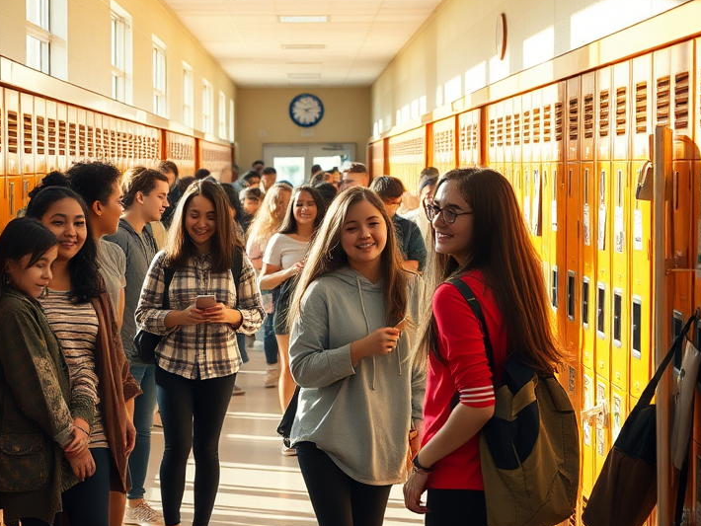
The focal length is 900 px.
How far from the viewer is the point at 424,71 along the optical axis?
10182 mm

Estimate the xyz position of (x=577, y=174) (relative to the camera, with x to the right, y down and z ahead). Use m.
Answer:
(0.88, -0.35, 3.54)

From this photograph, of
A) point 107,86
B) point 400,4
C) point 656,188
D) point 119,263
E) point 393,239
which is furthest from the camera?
point 400,4

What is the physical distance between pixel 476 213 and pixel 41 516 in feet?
4.99

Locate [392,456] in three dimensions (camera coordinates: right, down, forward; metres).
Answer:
(0.12, 0.56, 2.64)

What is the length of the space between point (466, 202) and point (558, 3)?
2828mm

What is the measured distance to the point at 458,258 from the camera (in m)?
2.24

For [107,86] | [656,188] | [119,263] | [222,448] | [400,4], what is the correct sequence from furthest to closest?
[400,4] > [107,86] > [222,448] > [119,263] > [656,188]

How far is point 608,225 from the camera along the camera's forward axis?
3.16 meters

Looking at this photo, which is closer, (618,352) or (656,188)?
(656,188)

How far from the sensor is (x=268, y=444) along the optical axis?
5364 millimetres

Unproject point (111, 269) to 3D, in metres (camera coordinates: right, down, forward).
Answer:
(-0.97, 0.03, 3.63)

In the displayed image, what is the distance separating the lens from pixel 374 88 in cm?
1748

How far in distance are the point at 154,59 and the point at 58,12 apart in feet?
12.4

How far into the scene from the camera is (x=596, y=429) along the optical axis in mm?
3400

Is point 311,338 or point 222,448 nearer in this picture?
point 311,338

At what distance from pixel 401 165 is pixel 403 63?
1730 millimetres

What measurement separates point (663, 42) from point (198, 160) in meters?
9.35

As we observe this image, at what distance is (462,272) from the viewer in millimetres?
2162

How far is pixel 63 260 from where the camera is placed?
2861mm

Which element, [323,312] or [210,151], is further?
[210,151]

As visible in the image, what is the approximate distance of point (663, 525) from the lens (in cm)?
233

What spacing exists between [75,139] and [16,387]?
105 inches
